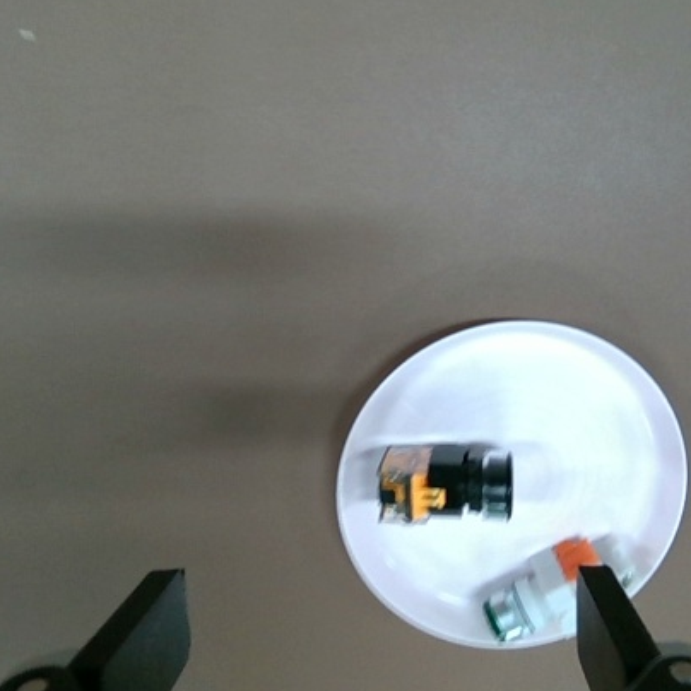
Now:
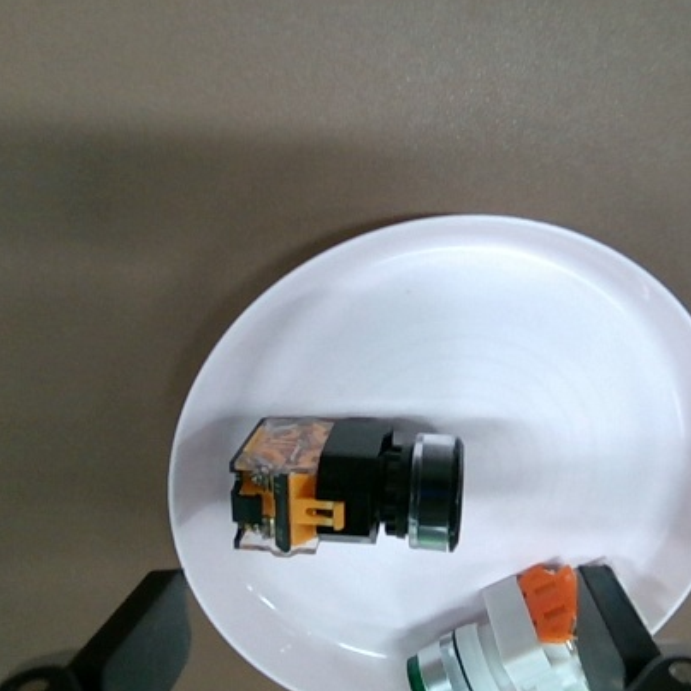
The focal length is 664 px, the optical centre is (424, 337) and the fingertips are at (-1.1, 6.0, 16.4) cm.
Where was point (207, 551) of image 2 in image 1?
[362, 524]
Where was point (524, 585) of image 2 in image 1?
[557, 552]
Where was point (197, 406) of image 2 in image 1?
[354, 438]
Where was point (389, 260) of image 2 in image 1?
[465, 347]
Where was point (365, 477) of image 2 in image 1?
[455, 476]
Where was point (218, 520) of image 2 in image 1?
[365, 507]
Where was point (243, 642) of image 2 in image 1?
[381, 585]
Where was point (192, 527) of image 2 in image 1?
[353, 509]
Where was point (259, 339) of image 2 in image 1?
[388, 398]
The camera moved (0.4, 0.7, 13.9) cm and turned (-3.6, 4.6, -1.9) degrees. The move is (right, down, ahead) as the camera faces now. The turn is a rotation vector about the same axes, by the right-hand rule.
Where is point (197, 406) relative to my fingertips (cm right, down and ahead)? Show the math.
In image 1: (354, 438)
Lens distortion: small
Without the rotation = (354, 438) rotated by (3.6, -4.6, 1.9) degrees = (298, 393)
Shift in x = 298 - 197 = 101 px
Pixels from centre = 298 - 424 = -126 px
Depth = (focal length * move right - pixels from centre * move ahead) / shift = (664 * 0.4 - (-126) * 13.9) / 101 = (265.6 - (-1751.4)) / 101 = 2017 / 101 = 20.0 cm
Right of the camera = (x - centre x) * depth / focal length = (197 - 424) * 20.0 / 664 = -6.8 cm
Down from the camera = (y - centre y) * depth / focal length = (406 - 337) * 20.0 / 664 = 2.1 cm
From the fingertips = (right, down, depth) - fingertips = (-6.8, 2.1, 20.0) - (-1.1, 6.0, 16.4) = (-5.7, -3.9, 3.6) cm
Would closing now pinch that exact spot? no
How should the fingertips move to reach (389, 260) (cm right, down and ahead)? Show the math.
In image 1: (465, 347)
Lens distortion: small
Without the rotation = (465, 347) rotated by (3.6, -4.6, 1.9) degrees = (412, 306)
Shift in y = 306 - 260 = 46 px
Pixels from centre = 306 - 337 = -31 px
Depth = (focal length * move down - pixels from centre * move ahead) / shift = (664 * 0.7 - (-31) * 13.9) / 46 = (464.8 - (-430.9)) / 46 = 895.7 / 46 = 19.5 cm
Right of the camera = (x - centre x) * depth / focal length = (389 - 424) * 19.5 / 664 = -1.0 cm
Down from the camera = (y - centre y) * depth / focal length = (260 - 337) * 19.5 / 664 = -2.3 cm
From the fingertips = (right, down, depth) - fingertips = (-1.0, -2.3, 19.5) - (-1.1, 6.0, 16.4) = (0.1, -8.3, 3.1) cm
Would closing now pinch that exact spot? no
